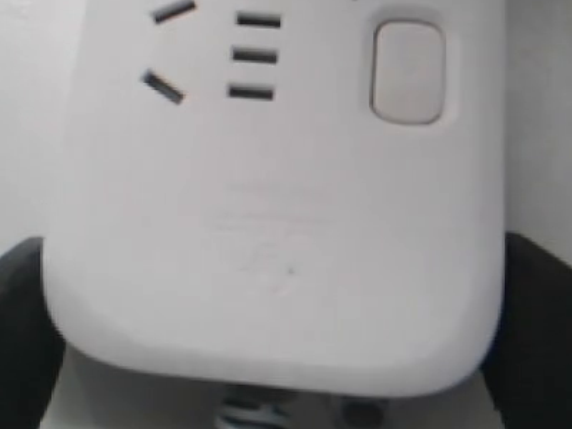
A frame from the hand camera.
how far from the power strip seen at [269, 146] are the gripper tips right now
Distance is 1.2 inches.
